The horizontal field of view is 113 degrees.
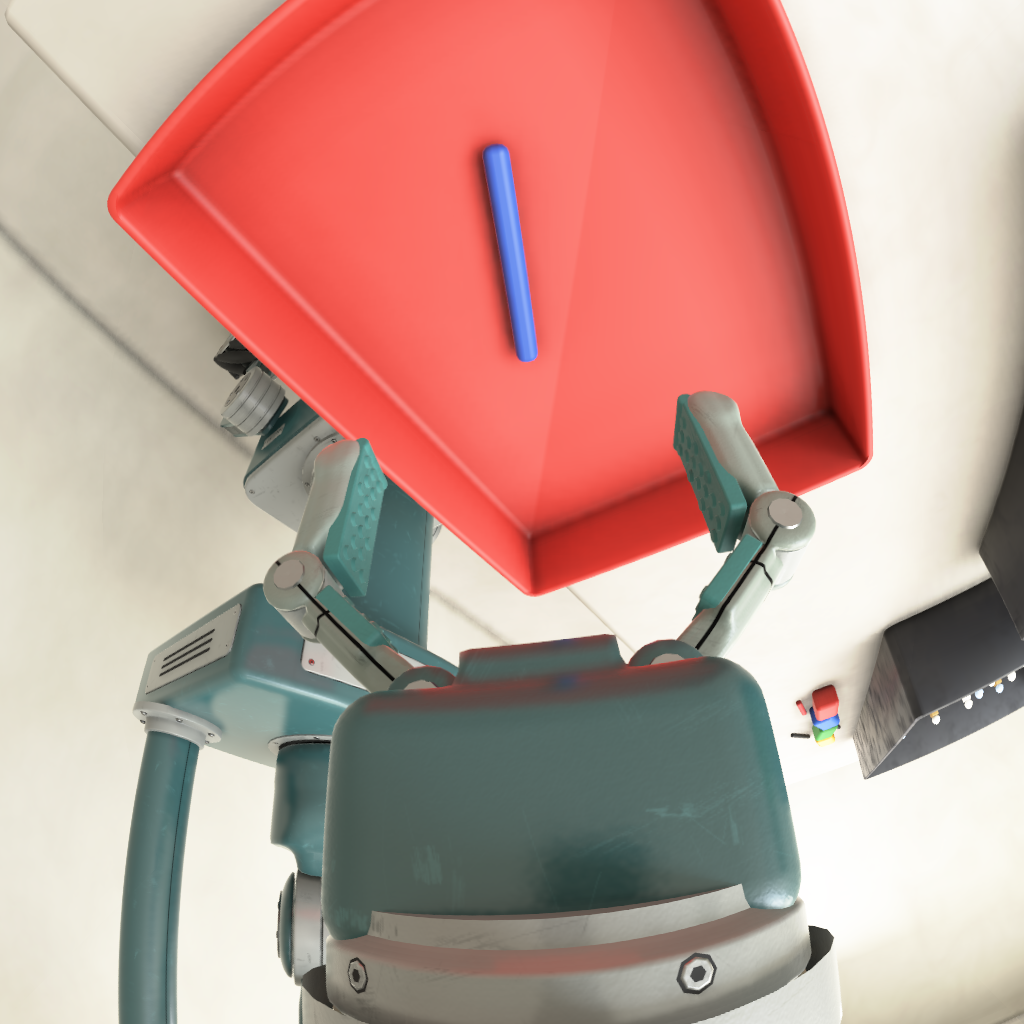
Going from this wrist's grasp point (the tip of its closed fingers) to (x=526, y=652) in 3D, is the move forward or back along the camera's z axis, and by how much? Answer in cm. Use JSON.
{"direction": "back", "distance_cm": 5.2}

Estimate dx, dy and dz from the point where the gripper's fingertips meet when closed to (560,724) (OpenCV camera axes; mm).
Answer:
(3, 42, -63)

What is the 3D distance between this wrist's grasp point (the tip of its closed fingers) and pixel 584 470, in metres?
0.183

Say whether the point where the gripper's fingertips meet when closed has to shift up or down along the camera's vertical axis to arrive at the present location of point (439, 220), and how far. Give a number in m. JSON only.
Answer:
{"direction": "up", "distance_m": 0.099}

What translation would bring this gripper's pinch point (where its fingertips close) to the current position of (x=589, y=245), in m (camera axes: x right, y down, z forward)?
(0.029, -0.093, 0.077)

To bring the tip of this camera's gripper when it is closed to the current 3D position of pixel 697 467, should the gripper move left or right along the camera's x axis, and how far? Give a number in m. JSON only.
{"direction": "right", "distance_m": 0.035}

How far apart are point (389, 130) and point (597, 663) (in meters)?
0.193

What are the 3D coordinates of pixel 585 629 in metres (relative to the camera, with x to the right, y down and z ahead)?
(0.295, 0.472, 2.046)

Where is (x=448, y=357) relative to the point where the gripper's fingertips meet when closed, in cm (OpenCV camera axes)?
(-3.3, -5.5, 11.7)

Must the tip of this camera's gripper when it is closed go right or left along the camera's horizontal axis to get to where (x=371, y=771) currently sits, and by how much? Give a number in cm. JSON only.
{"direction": "left", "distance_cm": 1.9}

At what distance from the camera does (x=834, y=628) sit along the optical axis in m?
0.516

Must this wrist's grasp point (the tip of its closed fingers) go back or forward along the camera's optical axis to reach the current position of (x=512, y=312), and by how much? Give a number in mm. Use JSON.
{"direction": "forward", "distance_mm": 91}

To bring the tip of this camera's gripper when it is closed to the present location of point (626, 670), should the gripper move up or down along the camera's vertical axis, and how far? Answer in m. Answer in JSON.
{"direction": "down", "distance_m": 0.037}

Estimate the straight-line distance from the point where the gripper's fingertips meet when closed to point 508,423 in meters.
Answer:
0.153

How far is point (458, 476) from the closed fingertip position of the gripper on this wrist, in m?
0.170

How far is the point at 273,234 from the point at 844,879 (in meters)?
3.105

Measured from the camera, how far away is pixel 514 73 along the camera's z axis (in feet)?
0.459

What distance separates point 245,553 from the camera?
44.18 inches

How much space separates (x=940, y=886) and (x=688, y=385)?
3.033 m

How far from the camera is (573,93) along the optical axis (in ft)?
0.480
